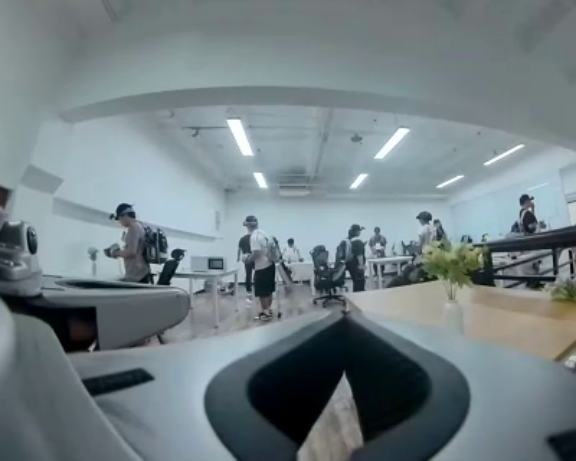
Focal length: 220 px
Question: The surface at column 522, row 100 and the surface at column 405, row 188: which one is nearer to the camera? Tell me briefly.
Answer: That would be the surface at column 522, row 100.

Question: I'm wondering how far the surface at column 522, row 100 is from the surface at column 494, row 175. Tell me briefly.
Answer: Around 3.36 m.

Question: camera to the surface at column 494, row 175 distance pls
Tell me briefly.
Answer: 3.49 m or so.

